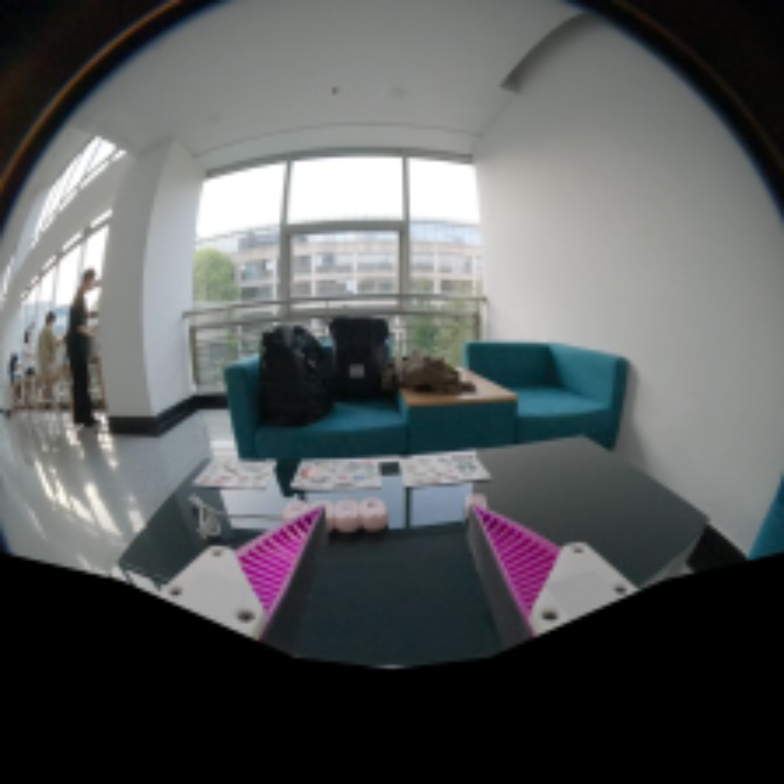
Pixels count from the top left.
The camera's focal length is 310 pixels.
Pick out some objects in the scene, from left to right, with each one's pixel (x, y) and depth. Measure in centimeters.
1. printed paper sheet: [225, 474]; 69.7 cm
2. pink cup: [292, 509]; 52.2 cm
3. black backpack: [295, 369]; 110.7 cm
4. printed paper sheet: [320, 474]; 72.8 cm
5. pink cup: [348, 512]; 52.1 cm
6. black backpack: [362, 355]; 152.0 cm
7. pink cup: [372, 512]; 52.5 cm
8. teal sofa: [376, 425]; 115.5 cm
9. brown bag: [425, 372]; 123.2 cm
10. printed paper sheet: [463, 467]; 75.5 cm
11. wooden side table: [481, 418]; 117.1 cm
12. teal sofa: [565, 390]; 166.6 cm

